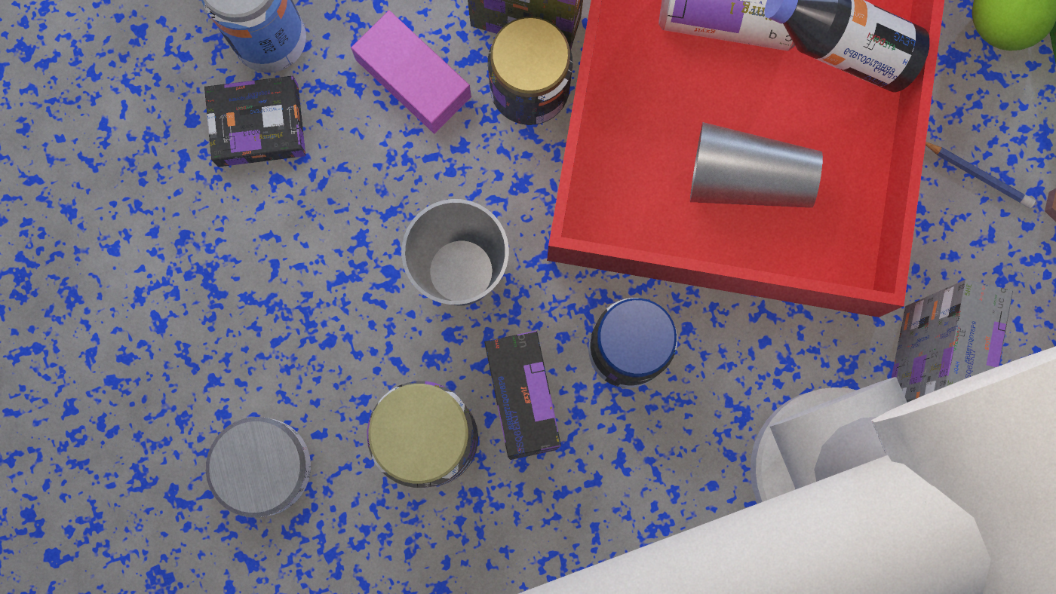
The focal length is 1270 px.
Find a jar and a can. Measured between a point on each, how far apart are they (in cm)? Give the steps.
Jar: at (529, 70), depth ≈ 106.5 cm
Can: at (258, 466), depth ≈ 107.7 cm
Difference in the image plane ≈ 40.6 cm
Depth difference = 107.7 − 106.5 = 1.2 cm
Total distance = √(difference in the image plane² + depth difference²) = √(40.6² + 1.2²) = 40.6 cm
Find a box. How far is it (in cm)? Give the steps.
Pixel: (523, 395)
Opposite edges: (510, 336), (535, 454)
Size in the image = √((535 − 510)² + (454 − 336)²) = 121 px
Physical size ≈ 8.9 cm
Distance = focal length × physical size / size in the image = 1270 × 8.9 / 121 = 93.4 cm
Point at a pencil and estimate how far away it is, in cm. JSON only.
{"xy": [982, 176], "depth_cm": 114.2}
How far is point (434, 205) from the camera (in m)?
1.04
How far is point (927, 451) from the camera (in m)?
0.54
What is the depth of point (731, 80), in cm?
115.9
